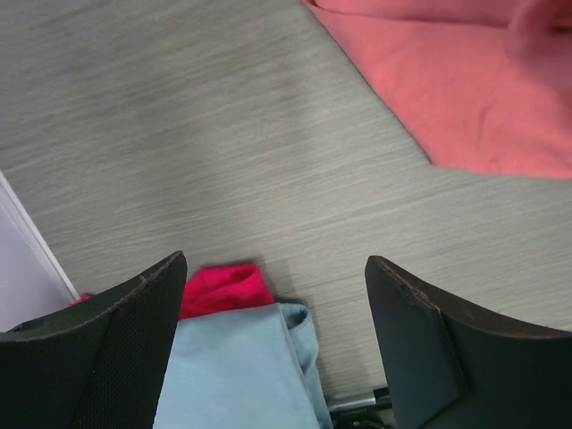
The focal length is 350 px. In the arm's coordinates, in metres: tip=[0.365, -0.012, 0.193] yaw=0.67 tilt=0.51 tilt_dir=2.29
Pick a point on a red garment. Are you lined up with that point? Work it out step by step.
Red garment: pixel (224, 288)
Spot straight below the gripper: (285, 165)
Offset right in the picture ≈ -0.059 m
Offset up in the picture ≈ -0.119 m
Picture right, in the arm's axes = (cos(yaw), sin(yaw)) = (cos(0.67), sin(0.67)) = (0.784, 0.621)
Picture up, in the arm's axes = (-sin(yaw), cos(yaw)) = (-0.621, 0.784)
Move = offset right × picture right + offset up × picture up = -0.059 × (0.784, 0.621) + (-0.119) × (-0.621, 0.784) = (0.028, -0.130) m
Goal = tip + move = (0.365, -0.012) + (0.028, -0.130) = (0.393, -0.142) m
Distance to move = √(0.028² + (-0.130)²) = 0.133 m
Lined up (within 0.02 m)? 0.133 ≥ 0.02, so no
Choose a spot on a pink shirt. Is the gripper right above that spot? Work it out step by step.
Pink shirt: pixel (466, 80)
Spot straight below the gripper: (285, 165)
Offset right in the picture ≈ 0.147 m
Offset up in the picture ≈ 0.074 m
Picture right, in the arm's axes = (cos(yaw), sin(yaw)) = (cos(0.67), sin(0.67)) = (0.784, 0.621)
Picture up, in the arm's axes = (-sin(yaw), cos(yaw)) = (-0.621, 0.784)
Move = offset right × picture right + offset up × picture up = 0.147 × (0.784, 0.621) + 0.074 × (-0.621, 0.784) = (0.069, 0.149) m
Goal = tip + move = (0.365, -0.012) + (0.069, 0.149) = (0.434, 0.137) m
Distance to move = √(0.069² + 0.149²) = 0.164 m
Lined up (within 0.02 m)? 0.164 ≥ 0.02, so no
